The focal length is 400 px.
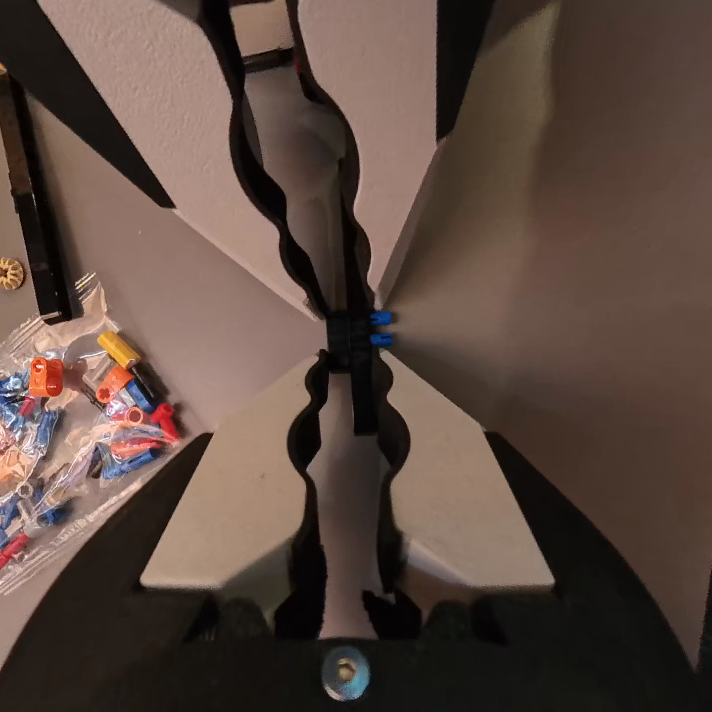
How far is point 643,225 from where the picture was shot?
15.0 cm

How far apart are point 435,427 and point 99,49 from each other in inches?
3.89

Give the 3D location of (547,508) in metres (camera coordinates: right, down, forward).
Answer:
(0.036, 0.030, 0.073)

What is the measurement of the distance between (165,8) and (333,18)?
0.029 m

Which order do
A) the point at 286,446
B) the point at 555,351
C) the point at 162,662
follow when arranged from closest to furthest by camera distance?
the point at 162,662, the point at 286,446, the point at 555,351

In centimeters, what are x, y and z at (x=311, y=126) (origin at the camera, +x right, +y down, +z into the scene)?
(-1.8, -8.6, 16.4)

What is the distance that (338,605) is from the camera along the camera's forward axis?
0.487ft

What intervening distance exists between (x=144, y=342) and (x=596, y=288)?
0.176m

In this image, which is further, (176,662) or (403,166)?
(403,166)

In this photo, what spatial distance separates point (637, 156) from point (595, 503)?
126mm

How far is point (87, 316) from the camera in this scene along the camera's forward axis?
0.542 feet

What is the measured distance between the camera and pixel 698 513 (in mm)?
140

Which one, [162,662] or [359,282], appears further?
[359,282]

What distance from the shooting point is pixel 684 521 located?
0.462 ft

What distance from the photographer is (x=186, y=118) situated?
87mm

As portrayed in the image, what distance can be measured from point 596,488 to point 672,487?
0.026 m

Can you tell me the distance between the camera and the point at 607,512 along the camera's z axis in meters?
0.143

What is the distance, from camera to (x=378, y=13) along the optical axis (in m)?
0.078

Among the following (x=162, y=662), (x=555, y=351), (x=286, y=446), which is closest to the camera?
(x=162, y=662)

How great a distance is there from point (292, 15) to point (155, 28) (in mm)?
24

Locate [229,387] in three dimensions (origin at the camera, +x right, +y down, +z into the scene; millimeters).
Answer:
(-51, 14, 159)

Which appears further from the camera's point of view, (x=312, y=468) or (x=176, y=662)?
(x=312, y=468)

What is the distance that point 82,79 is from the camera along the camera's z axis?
80mm
